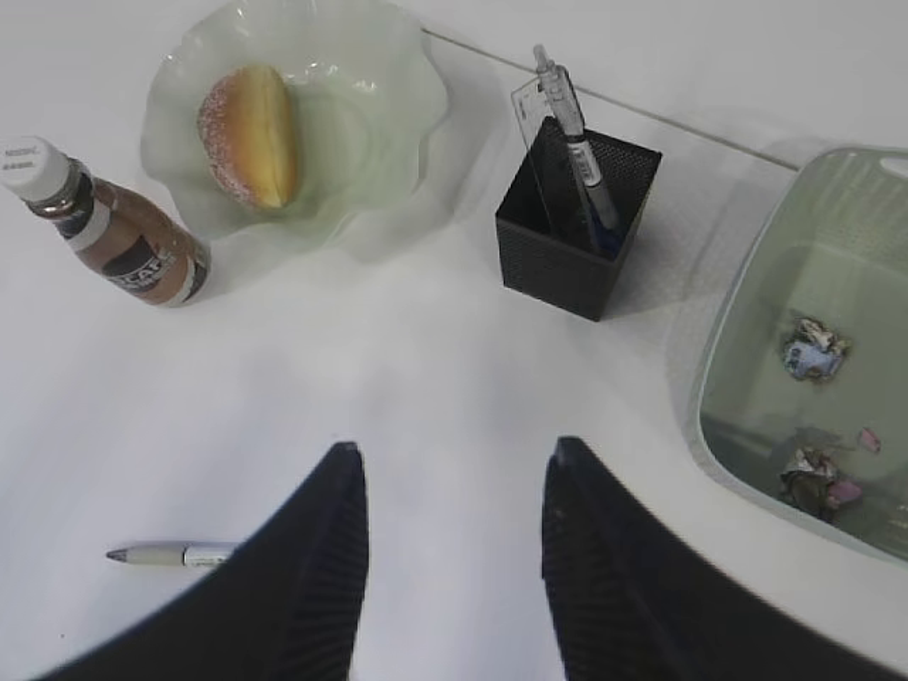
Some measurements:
Q1. Is the arm lined up on the pen at <578, 136>, give or take 1 inch? Write 1 for yes and 0 for no.
A1. 0

Q2. Along the approach direction, how far must the gripper still advance to reach the pen at <578, 136> (inches)?
A2. approximately 11.8 inches

